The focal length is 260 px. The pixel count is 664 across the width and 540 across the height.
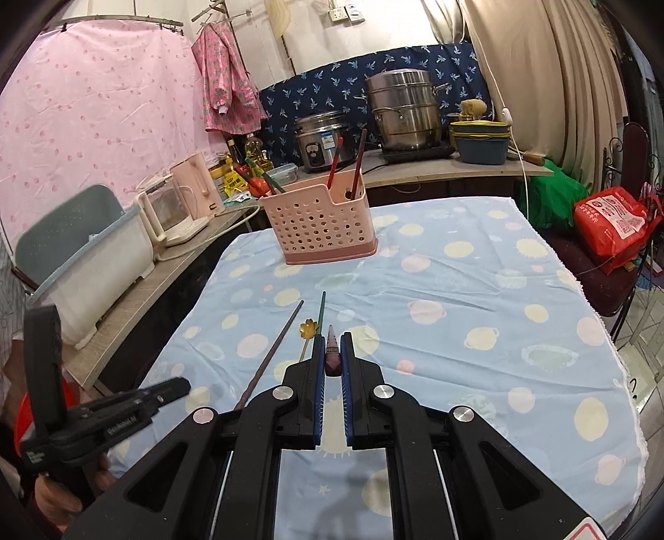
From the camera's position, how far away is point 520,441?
0.14m

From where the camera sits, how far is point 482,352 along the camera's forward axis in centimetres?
23.1

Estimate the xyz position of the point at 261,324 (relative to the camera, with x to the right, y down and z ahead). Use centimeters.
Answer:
(-10.9, 6.8, 37.6)

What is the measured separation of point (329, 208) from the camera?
0.41 metres

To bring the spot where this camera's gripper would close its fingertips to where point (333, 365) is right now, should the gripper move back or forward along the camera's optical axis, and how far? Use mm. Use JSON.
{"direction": "back", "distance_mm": 21}

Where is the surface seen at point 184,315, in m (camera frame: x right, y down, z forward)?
(-0.512, 0.123, 0.769)

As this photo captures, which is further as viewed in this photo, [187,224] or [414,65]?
[414,65]

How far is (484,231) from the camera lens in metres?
0.41

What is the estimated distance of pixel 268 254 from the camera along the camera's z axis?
1.889ft

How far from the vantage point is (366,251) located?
454mm

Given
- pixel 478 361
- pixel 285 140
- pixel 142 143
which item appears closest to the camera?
pixel 478 361

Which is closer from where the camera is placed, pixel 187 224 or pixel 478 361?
pixel 478 361

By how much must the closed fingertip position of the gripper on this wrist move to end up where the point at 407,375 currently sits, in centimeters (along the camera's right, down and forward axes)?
(7.4, 6.1, 11.3)

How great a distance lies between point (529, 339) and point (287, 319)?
0.32m

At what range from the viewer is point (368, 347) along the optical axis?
0.29m

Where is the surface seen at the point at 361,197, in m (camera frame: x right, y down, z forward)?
(0.045, -0.133, 0.404)

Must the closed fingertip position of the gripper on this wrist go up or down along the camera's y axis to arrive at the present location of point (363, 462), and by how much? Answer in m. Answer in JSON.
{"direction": "down", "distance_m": 0.121}

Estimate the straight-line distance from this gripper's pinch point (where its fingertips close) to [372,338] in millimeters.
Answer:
177

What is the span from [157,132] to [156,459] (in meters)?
1.21

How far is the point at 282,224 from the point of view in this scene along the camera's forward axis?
45.9cm

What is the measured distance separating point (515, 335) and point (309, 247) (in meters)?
0.37

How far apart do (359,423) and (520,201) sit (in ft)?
3.34

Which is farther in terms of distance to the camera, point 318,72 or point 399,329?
point 318,72

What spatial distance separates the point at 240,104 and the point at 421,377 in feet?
4.58

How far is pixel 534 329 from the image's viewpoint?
22.5 centimetres

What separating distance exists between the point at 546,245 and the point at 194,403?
60.8 centimetres

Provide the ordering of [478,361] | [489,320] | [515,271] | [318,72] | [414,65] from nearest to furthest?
[478,361], [489,320], [515,271], [414,65], [318,72]
